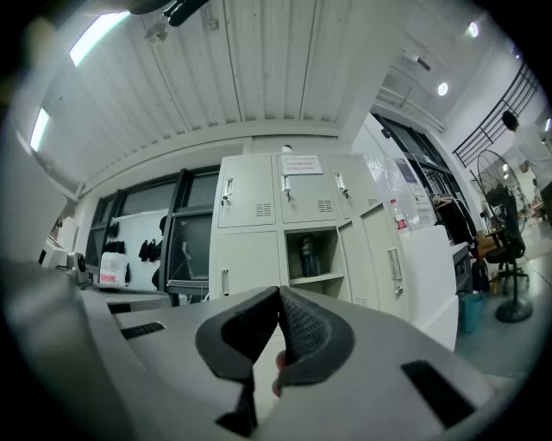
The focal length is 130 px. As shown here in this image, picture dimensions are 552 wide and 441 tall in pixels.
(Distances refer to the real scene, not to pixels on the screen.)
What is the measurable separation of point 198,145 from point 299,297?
6.235 feet

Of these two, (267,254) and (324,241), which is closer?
(267,254)

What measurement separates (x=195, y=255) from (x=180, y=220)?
463mm

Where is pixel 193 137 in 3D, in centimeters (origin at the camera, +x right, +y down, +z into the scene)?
(-107.8, -107.0, 132.5)

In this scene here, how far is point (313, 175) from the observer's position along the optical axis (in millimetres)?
676

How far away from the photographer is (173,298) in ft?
3.410

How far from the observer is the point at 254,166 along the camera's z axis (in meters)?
0.687

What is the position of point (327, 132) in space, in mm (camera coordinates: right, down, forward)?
(647, -1166, 1456)

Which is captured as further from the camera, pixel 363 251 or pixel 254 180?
pixel 254 180

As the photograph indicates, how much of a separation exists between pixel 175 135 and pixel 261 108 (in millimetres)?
1243

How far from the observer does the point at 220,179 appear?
0.651 metres

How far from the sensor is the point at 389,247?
0.327 metres

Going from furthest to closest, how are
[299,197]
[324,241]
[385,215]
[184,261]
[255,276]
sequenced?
[184,261] > [324,241] > [299,197] > [255,276] > [385,215]

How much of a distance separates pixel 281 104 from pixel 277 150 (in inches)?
24.05

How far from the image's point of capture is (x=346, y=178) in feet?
2.229

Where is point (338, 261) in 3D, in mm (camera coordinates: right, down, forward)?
(302, 203, 600)

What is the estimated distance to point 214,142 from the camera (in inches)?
53.94

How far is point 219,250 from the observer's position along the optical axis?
0.517 meters

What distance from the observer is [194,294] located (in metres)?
1.031

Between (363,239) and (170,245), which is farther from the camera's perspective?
(170,245)

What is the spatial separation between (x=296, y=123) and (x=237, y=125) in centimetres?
74.7

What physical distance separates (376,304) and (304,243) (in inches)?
15.44

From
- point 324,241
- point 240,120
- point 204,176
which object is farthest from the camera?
point 204,176
